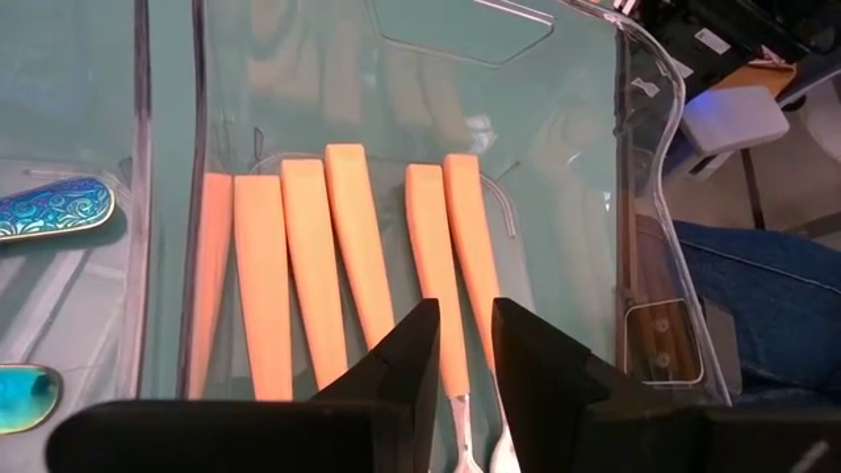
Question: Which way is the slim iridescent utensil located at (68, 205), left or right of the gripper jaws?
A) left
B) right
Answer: A)

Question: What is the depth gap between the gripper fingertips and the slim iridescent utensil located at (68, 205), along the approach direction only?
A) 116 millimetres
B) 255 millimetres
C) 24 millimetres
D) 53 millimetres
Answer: D)

